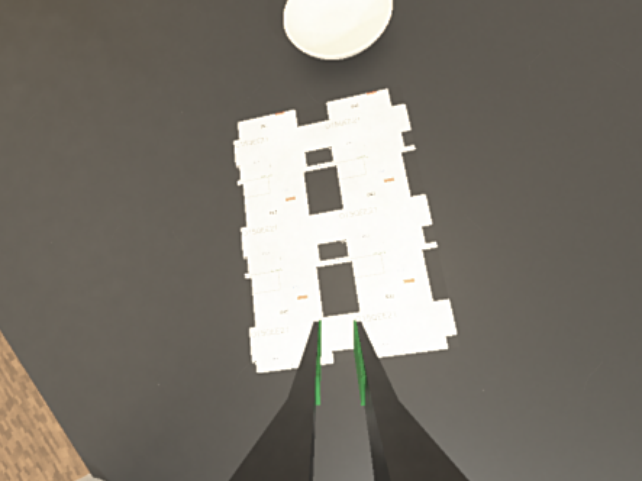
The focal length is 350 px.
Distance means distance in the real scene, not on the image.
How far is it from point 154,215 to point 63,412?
24.1cm

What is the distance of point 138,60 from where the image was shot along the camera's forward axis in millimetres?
485

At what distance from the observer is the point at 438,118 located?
393mm

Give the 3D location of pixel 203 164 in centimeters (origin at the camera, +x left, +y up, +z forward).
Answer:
(14.6, 9.5, 43.0)

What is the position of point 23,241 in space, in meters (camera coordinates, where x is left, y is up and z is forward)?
(0.384, -0.001, 0.449)

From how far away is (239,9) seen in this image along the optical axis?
475 millimetres

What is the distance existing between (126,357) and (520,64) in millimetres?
553

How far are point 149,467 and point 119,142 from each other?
38.7 centimetres

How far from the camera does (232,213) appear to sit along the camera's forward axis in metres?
0.409

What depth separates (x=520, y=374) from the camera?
32.4 centimetres

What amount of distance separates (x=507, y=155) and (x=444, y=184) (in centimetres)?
7.3

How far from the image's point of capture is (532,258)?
34.4cm

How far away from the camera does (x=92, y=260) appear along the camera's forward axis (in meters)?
0.426

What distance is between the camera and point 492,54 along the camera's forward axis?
39.9 cm
